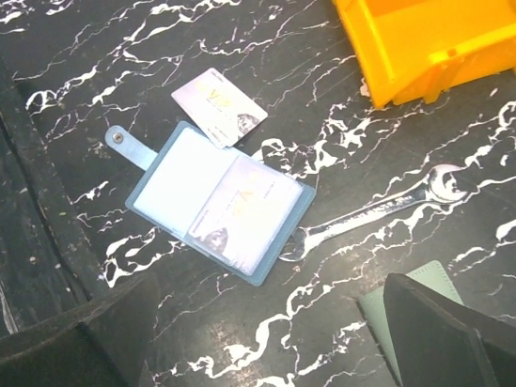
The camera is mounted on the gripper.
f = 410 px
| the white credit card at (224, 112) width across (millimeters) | 57 |
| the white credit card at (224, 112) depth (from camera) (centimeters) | 41.0 |
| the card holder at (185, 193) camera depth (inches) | 15.4 |
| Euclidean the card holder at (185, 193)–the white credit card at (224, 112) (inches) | 3.6 |
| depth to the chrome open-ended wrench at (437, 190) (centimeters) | 36.9 |
